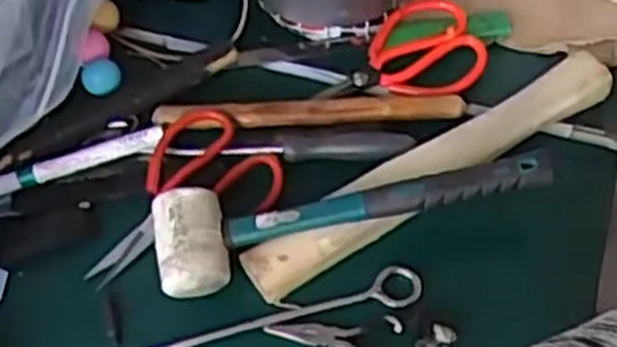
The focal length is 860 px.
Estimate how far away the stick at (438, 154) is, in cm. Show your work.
Edge pixels: (251, 280), (602, 63)
True size ≈ 32.1 cm
Size in pixels = sqrt((602 - 251)^2 + (280 - 63)^2) = 413 px
Depth = focal length * true size / size in pixels = 860 * 32.1 / 413 = 66.8 cm
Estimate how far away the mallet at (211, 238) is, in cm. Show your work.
Edge pixels: (154, 223), (552, 181)
True size ≈ 29.3 cm
Size in pixels = sqrt((552 - 154)^2 + (223 - 181)^2) = 400 px
Depth = focal length * true size / size in pixels = 860 * 29.3 / 400 = 63.0 cm
